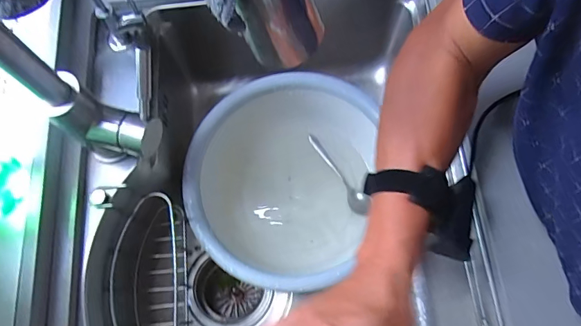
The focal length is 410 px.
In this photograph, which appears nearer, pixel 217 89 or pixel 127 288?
pixel 127 288

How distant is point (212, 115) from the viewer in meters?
0.616

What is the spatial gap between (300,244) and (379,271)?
30.9 centimetres

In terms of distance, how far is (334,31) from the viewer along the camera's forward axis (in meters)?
0.728

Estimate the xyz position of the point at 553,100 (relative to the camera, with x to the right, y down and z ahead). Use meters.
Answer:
(0.201, -0.048, 0.315)

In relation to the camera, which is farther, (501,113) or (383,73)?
(383,73)

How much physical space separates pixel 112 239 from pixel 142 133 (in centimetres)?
17.8

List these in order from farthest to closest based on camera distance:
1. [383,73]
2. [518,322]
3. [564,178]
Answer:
[383,73]
[518,322]
[564,178]

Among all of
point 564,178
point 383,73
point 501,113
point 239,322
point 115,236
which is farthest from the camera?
point 383,73

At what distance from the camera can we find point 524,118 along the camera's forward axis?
33.3cm

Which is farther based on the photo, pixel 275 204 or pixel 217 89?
pixel 217 89

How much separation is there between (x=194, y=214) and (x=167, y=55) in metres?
0.276

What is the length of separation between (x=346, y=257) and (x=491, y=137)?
27.8 cm

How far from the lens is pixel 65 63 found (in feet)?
1.988

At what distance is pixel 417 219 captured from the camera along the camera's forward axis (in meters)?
0.345

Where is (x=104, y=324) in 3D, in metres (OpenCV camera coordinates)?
(-0.228, 0.198, 0.489)

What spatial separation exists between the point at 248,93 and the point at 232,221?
0.662 feet

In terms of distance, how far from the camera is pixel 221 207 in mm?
648

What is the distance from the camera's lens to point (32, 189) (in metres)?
0.443

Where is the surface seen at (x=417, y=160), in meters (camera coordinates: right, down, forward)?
(0.110, -0.001, 0.355)

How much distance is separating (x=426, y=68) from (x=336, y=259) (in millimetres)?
362

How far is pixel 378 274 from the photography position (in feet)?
1.117

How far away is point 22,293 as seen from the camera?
1.369 ft
